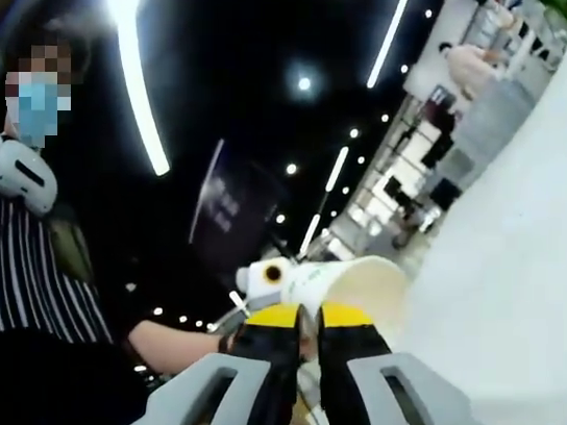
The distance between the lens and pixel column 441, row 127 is 2.19 metres.
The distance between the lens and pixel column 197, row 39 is 1.46 metres.
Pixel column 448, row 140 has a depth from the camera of 3.48 metres.
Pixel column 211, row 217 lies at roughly 0.90 metres from the camera.
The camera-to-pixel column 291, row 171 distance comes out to 3.91 metres.
